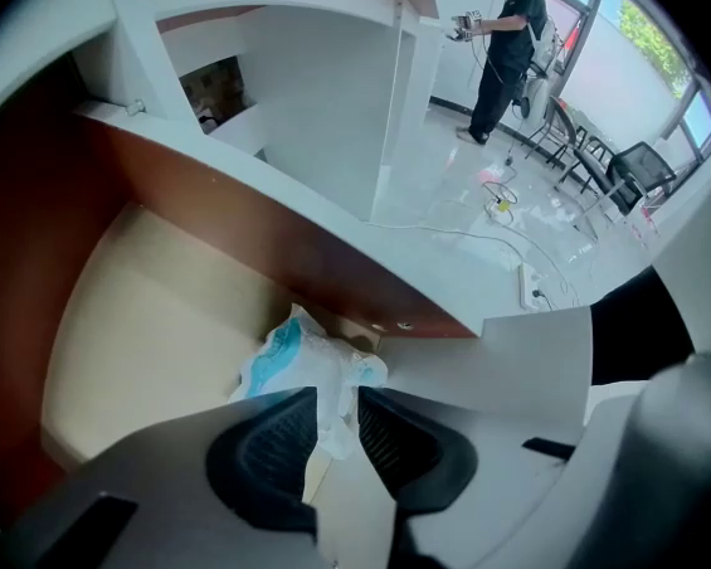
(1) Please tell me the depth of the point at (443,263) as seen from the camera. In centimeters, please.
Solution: ~81.3 cm
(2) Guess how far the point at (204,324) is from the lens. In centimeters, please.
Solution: ~13.4 cm
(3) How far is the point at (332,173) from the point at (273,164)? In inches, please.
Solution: ~10.5 in
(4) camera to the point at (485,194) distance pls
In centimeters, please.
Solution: ~105.8 cm
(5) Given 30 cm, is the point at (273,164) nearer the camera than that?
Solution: No
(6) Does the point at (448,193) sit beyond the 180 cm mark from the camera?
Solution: No
